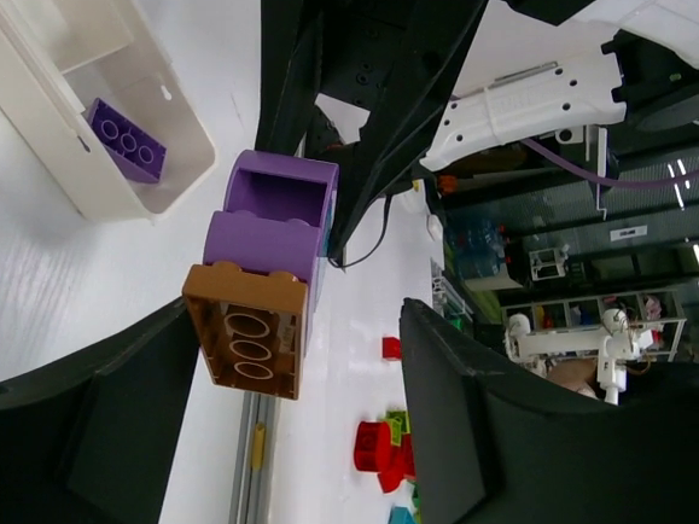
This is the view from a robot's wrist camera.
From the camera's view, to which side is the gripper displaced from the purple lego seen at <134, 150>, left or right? right
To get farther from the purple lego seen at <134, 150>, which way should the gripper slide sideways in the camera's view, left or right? right
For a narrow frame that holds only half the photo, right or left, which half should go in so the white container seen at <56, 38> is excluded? right
